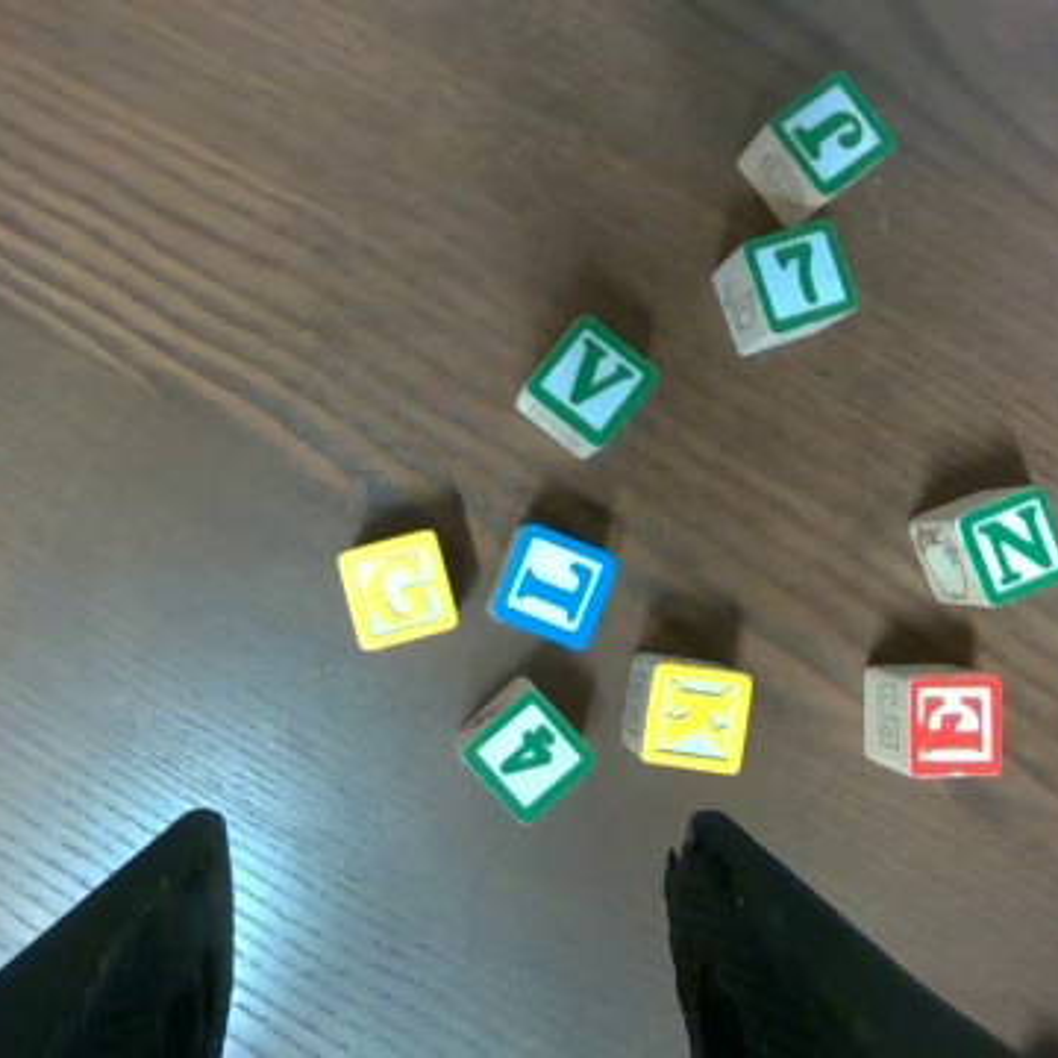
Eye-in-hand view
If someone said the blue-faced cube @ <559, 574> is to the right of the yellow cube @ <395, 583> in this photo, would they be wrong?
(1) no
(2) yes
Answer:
1
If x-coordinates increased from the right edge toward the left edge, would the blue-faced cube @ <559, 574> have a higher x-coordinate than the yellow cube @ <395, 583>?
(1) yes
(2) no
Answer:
2
